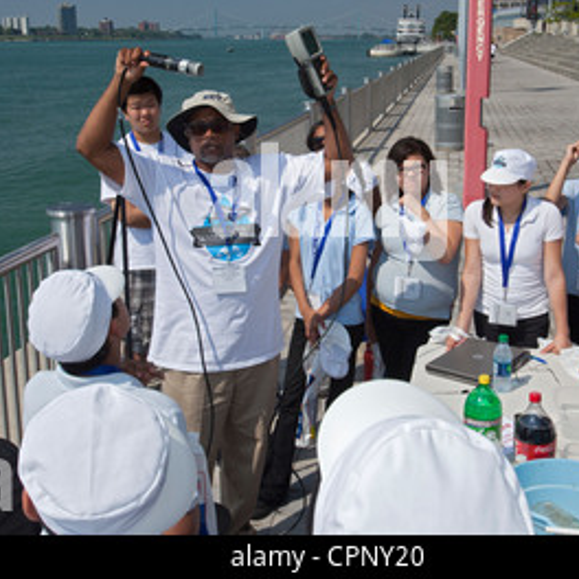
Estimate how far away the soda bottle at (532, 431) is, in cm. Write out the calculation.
Endpoints: (532, 391), (536, 459)
Actual size ≈ 23.9 cm
Size in pixels = √((536 - 532)² + (459 - 391)²) = 68 px
Focal length ≈ 730 px
Distance from the camera = focal length · actual size / size in pixels = 730 · 23.9 / 68 = 256.6 cm
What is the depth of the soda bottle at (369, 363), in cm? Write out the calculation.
Endpoints: (369, 342), (368, 380)
Actual size ≈ 21.3 cm
Size in pixels = √((369 - 368)² + (380 - 342)²) = 38 px
Distance from the camera = focal length · actual size / size in pixels = 730 · 21.3 / 38 = 409.2 cm
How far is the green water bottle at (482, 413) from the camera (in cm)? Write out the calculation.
Endpoints: (486, 374), (483, 435)
Actual size ≈ 22.6 cm
Size in pixels = √((486 - 483)² + (435 - 374)²) = 61 px
Distance from the camera = focal length · actual size / size in pixels = 730 · 22.6 / 61 = 270.5 cm
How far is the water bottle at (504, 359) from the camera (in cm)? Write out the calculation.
Endpoints: (503, 333), (502, 392)
Actual size ≈ 25.3 cm
Size in pixels = √((503 - 502)² + (392 - 333)²) = 59 px
Distance from the camera = focal length · actual size / size in pixels = 730 · 25.3 / 59 = 313.0 cm
